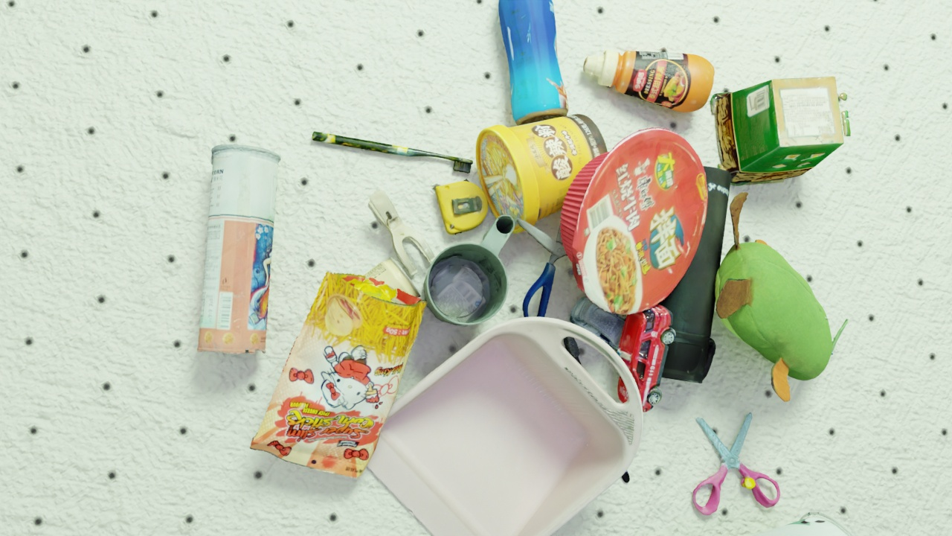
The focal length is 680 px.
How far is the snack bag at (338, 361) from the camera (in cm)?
69.0
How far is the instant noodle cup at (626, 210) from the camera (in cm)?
71.5
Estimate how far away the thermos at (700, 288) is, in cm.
79.4
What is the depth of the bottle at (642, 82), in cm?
80.9
